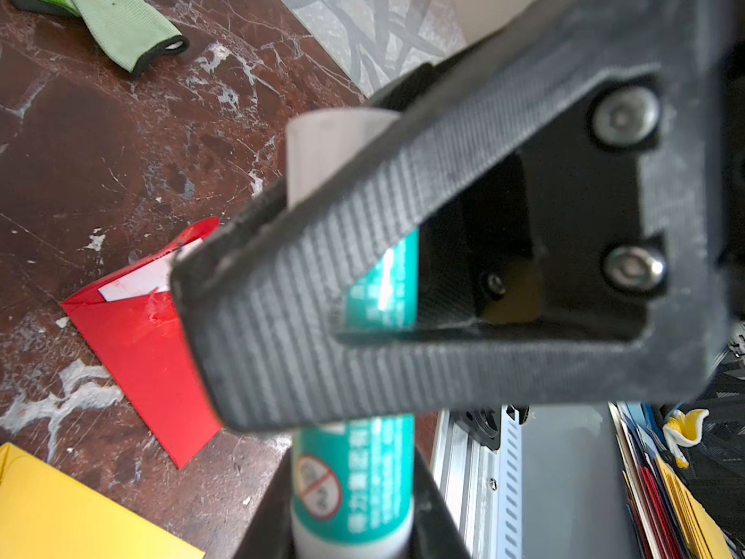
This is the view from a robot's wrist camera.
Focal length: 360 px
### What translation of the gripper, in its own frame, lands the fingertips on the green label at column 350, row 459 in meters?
left: 0.001, up: 0.040 and back: 0.027

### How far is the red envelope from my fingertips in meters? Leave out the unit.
0.179

